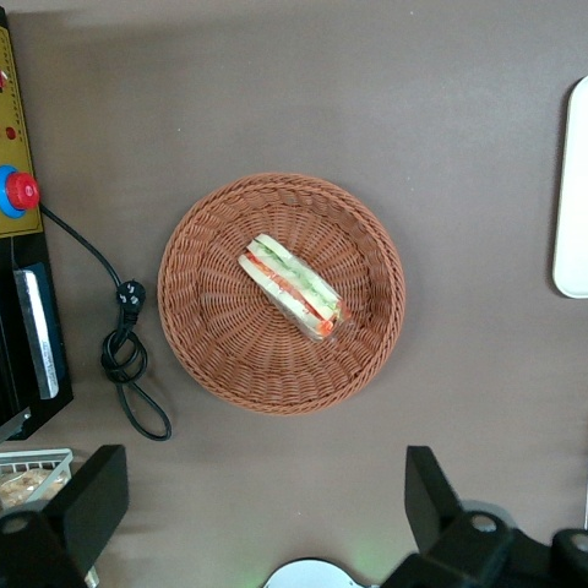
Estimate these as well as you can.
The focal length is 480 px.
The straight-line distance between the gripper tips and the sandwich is 0.359 meters.
